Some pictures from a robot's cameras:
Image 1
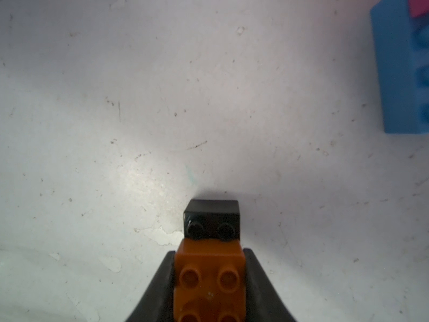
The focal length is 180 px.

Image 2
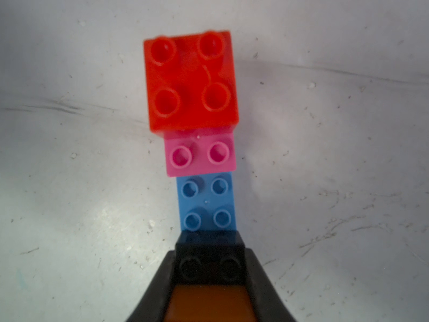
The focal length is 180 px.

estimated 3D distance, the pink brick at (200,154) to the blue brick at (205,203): 26 millimeters
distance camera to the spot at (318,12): 124 millimeters
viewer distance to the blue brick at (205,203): 100 millimeters
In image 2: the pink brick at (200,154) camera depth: 91 millimeters
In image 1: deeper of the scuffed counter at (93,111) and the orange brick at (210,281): The scuffed counter
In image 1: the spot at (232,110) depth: 112 millimeters
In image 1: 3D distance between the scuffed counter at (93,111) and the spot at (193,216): 93 millimeters
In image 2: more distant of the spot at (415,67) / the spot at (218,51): The spot at (415,67)
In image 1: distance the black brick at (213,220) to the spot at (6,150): 157 millimeters
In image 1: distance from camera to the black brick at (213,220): 97 millimeters
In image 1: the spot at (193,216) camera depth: 98 millimeters
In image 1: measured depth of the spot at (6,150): 125 millimeters
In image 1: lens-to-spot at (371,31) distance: 102 millimeters
